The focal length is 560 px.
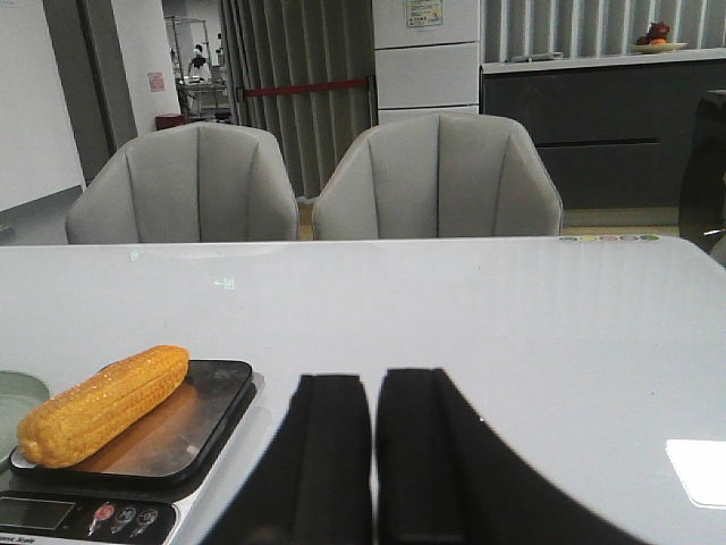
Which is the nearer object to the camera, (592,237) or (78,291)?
(78,291)

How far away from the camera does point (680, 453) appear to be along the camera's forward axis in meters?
0.39

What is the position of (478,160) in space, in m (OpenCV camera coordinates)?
(0.239, -0.198, 1.126)

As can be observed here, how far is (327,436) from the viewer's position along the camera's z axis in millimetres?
97

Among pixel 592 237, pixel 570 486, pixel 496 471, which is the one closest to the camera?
pixel 496 471

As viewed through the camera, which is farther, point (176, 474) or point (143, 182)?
point (143, 182)

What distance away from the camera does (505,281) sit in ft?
2.31

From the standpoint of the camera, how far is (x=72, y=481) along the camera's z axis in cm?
36.5

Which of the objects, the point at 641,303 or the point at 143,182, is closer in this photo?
the point at 641,303

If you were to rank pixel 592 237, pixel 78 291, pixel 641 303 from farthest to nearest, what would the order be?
pixel 592 237 > pixel 78 291 > pixel 641 303

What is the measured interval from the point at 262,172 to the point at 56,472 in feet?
2.84

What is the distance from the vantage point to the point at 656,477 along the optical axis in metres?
0.37

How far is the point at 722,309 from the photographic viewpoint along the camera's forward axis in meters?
0.59

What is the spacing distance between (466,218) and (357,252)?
14.78 inches

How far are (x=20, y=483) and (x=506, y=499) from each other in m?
0.40

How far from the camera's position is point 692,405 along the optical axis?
440mm

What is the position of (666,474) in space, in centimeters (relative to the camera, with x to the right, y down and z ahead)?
(20.3, 14.2, 37.4)

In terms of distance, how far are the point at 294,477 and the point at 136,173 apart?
4.135 ft

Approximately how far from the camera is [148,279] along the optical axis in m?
0.81

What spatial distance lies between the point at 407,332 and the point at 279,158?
71.0cm

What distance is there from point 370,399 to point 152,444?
0.18 m

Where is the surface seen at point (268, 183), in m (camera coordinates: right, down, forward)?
(-0.189, -0.157, 1.153)

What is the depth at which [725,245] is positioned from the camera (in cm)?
73.2
